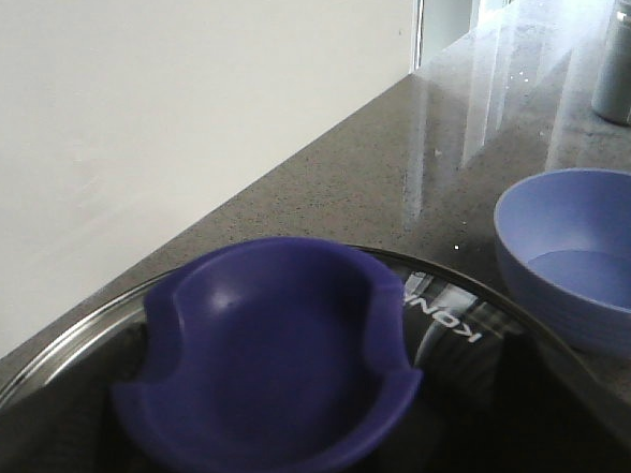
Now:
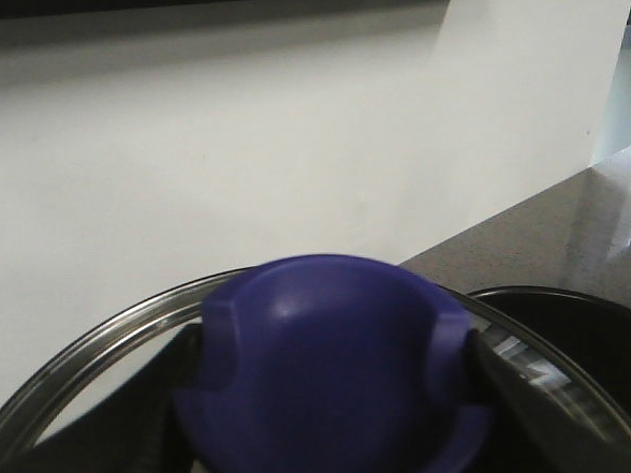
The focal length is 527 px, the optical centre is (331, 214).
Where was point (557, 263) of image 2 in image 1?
[376, 190]
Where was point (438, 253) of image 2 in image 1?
[234, 207]
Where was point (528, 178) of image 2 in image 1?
[340, 95]
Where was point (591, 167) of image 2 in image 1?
[412, 73]
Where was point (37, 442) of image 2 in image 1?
on the gripper
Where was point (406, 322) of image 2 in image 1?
moved
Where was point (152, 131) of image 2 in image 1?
out of view
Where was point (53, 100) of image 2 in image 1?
out of view
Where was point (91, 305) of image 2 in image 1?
out of view
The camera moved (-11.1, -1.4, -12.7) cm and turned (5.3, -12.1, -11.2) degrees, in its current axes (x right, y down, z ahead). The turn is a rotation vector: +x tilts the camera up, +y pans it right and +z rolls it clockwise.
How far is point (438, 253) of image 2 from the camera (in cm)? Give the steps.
Match in image 1: (234, 207)
Lens distortion: small
Without the rotation = (234, 207) rotated by (-5.3, 12.1, 11.2) degrees = (344, 248)
Disparity in x = 344 − 438 = -94 px
Pixels from centre = 344 − 331 = 13 px
Depth = (focal length × move right − pixels from centre × move ahead) ÷ disparity = (527 × (-11.1) − 13 × (-12.7)) ÷ (-94) = (-5849.7 − (-165.1)) ÷ (-94) = -5684.6 ÷ (-94) = 60.5 cm
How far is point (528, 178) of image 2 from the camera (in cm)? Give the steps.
Match in image 1: (340, 95)
Lens distortion: small
Without the rotation = (340, 95) rotated by (-5.3, 12.1, 11.2) degrees = (471, 157)
Disparity in x = 471 − 528 = -57 px
Pixels from centre = 471 − 331 = 140 px
Depth = (focal length × move right − pixels from centre × move ahead) ÷ disparity = (527 × (-11.1) − 140 × (-12.7)) ÷ (-57) = (-5849.7 − (-1778)) ÷ (-57) = -4071.7 ÷ (-57) = 71.4 cm
